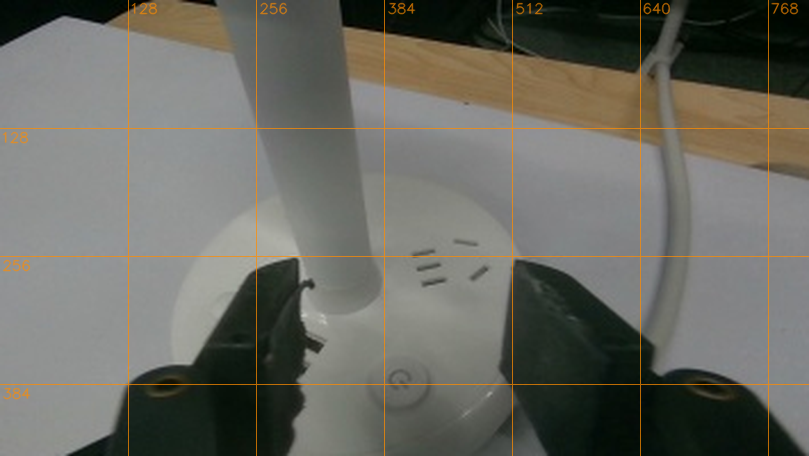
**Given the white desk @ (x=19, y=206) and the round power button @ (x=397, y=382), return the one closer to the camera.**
It's the round power button.

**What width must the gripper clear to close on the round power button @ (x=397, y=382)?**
Around 1.7 centimetres, I'd say.

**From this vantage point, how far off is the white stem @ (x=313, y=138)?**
Roughly 10.9 centimetres.

